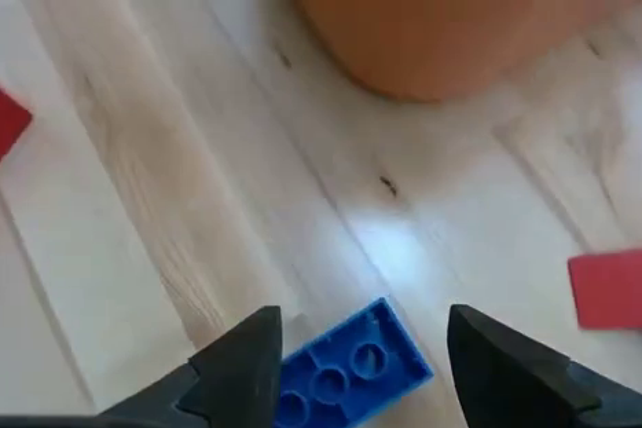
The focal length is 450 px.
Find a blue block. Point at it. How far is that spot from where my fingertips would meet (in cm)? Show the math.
Where the fingertips would meet: at (360, 327), depth: about 10.9 cm
Blue block: at (347, 379), depth: about 14.5 cm
Ahead = object depth - fingertip depth = 14.5 - 10.9 = 3.6 cm
Right of the fingertips: about -0.1 cm
Down from the fingertips: about 2.3 cm
Total distance = sqrt(ahead^2 + right^2 + down^2) = sqrt(3.6^2 + (-0.1)^2 + 2.3^2) = 4.3 cm
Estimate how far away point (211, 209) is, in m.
0.187
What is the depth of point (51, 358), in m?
0.174
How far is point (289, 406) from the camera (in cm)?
14.5
